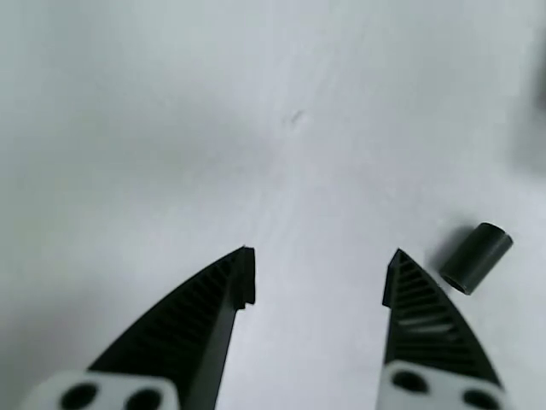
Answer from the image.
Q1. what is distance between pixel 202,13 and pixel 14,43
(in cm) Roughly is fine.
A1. about 10 cm

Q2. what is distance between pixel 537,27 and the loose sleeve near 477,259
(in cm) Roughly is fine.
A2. about 13 cm

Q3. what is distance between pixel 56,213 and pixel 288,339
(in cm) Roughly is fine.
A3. about 13 cm

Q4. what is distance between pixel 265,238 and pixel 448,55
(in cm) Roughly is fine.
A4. about 13 cm

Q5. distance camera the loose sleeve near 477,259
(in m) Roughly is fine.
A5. about 0.18 m

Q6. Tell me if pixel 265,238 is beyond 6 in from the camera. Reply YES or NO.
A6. YES

